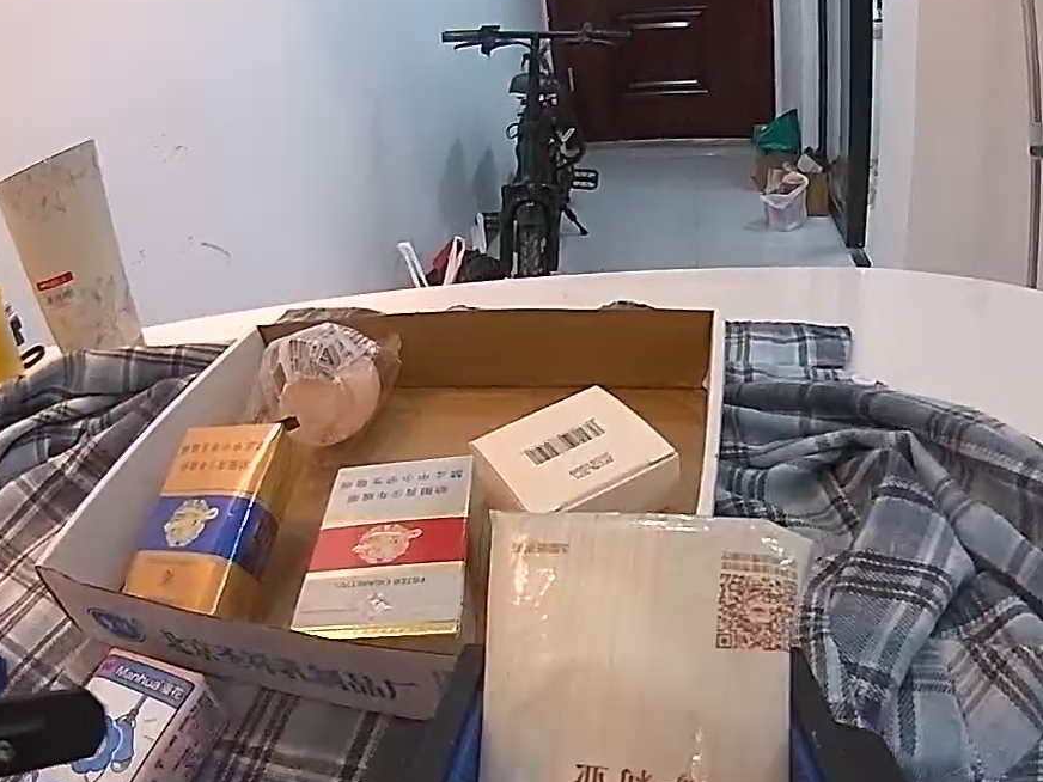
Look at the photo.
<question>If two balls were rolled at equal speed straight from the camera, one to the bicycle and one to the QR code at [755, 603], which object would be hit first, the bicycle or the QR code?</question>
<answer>the QR code</answer>
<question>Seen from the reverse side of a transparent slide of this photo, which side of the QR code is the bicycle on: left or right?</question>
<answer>right</answer>
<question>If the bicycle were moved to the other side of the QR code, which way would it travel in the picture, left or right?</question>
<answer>right</answer>
